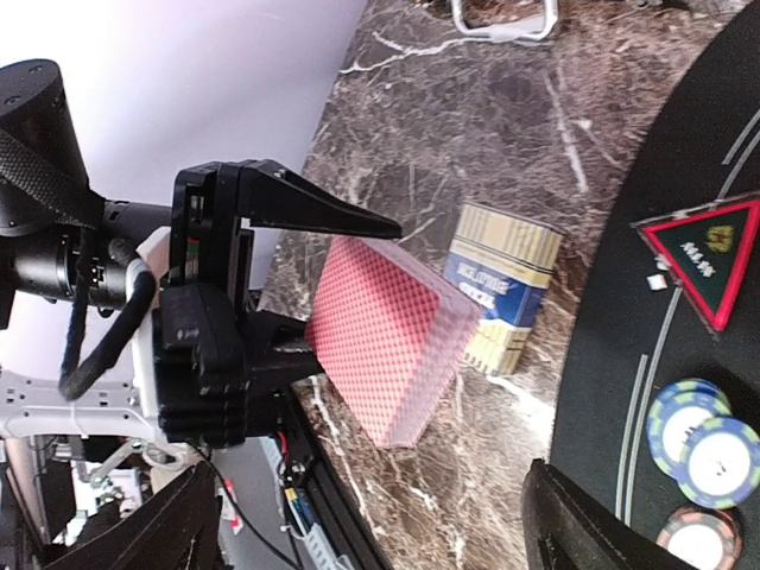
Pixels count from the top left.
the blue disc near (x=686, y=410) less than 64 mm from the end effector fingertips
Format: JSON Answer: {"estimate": false}
